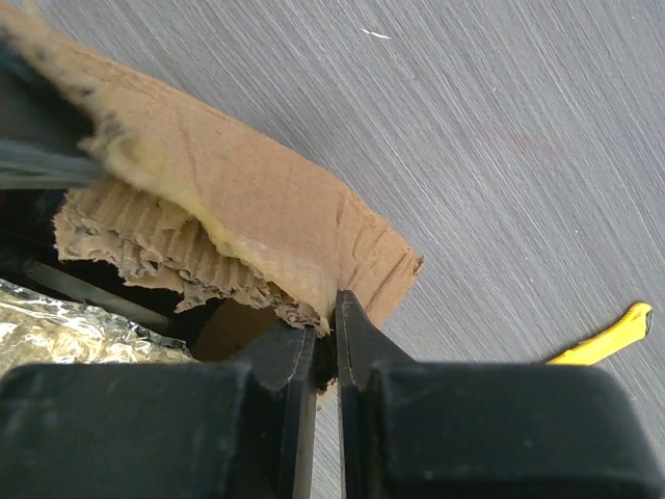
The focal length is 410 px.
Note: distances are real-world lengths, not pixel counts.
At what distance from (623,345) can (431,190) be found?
0.256m

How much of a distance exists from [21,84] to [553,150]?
395mm

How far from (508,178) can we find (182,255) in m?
0.331

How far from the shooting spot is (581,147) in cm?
37.2

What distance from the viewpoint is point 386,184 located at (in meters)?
0.337

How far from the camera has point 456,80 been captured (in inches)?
13.36

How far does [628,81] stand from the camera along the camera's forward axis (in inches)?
14.72

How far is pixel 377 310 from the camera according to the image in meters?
0.151

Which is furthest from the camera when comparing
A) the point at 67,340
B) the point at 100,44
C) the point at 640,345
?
the point at 640,345

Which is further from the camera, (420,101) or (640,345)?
(640,345)

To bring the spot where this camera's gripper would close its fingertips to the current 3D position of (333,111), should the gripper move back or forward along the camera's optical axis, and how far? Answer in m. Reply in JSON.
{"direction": "forward", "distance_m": 0.172}

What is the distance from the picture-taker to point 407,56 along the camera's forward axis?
328mm

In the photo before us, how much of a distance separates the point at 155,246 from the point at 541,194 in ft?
1.188

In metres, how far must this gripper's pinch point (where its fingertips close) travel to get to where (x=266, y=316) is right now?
0.026

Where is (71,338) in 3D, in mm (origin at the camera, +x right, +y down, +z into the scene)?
(-83, 28, 127)

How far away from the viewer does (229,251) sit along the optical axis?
0.100 metres

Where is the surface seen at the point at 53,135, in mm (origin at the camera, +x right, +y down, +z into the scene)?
(-48, -19, 69)

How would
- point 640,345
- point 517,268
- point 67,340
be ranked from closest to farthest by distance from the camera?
point 67,340
point 517,268
point 640,345

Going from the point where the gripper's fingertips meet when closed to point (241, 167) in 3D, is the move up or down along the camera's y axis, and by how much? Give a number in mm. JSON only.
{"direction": "up", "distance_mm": 43}

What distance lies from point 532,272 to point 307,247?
0.318 metres

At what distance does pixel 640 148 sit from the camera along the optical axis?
15.18 inches

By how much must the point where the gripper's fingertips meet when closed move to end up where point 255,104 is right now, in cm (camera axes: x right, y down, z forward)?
(-5.7, -12.8, 15.9)

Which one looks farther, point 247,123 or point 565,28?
point 565,28

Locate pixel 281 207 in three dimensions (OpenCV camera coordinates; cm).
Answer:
(-1.7, -1.3, 12.8)

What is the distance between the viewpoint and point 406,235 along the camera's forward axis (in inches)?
13.62

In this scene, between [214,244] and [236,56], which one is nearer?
[214,244]

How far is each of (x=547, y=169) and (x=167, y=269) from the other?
1.196 ft
